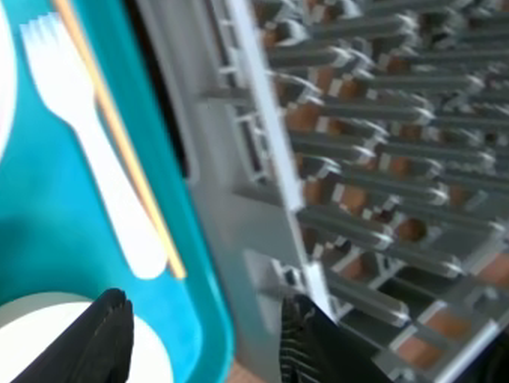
Is the teal tray seen at (x=12, y=237) currently left of the gripper? True or false?
true
State whether the white bowl seen at (x=12, y=358) appears to the left or right of the gripper in the photo.
left
In image coordinates, must the teal tray seen at (x=12, y=237) move up or down to reach the white bowl seen at (x=12, y=358)?
down
